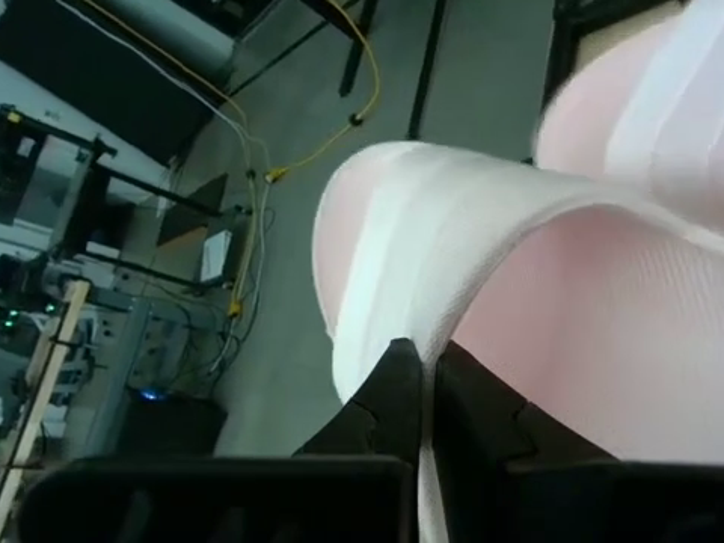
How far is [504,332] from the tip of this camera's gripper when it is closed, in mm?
51

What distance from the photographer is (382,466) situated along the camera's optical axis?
0.035 metres

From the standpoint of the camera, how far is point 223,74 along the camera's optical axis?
15.784 feet

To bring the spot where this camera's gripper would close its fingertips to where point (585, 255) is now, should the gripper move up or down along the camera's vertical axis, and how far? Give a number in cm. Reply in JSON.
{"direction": "up", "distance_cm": 2.5}

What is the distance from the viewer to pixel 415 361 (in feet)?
0.297

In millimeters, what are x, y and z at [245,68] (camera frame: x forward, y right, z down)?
(4367, -1029, -1794)

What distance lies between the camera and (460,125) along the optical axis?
6.302 feet

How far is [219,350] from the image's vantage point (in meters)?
2.942

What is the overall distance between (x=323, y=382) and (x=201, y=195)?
2.627m

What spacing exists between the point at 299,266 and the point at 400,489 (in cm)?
254.3

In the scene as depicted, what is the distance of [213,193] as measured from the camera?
154.52 inches

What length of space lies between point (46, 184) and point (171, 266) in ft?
3.478

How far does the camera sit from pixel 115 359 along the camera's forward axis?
9.653 ft

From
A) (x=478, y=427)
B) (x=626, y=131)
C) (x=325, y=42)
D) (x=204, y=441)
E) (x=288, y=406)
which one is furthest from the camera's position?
(x=325, y=42)

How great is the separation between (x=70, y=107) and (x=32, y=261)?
2.118 meters

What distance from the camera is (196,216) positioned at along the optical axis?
12.279 ft

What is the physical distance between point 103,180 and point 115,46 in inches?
76.15

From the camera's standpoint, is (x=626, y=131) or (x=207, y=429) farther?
(x=207, y=429)

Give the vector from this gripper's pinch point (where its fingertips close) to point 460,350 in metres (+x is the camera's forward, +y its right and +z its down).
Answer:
(-0.011, 0.006, -0.004)

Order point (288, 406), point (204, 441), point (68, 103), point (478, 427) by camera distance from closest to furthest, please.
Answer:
point (478, 427) < point (288, 406) < point (204, 441) < point (68, 103)

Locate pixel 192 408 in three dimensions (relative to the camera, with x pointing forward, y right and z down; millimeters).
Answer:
(2677, -921, 745)

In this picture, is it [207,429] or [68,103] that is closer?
[207,429]

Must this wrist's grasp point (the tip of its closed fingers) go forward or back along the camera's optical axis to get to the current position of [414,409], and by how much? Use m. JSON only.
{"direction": "back", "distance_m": 0.038}

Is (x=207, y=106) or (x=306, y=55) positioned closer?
(x=306, y=55)

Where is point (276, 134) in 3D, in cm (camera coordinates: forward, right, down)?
(333.3, -57.2, -92.1)

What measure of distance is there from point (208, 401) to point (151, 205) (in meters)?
2.849

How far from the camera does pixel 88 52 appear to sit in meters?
4.062
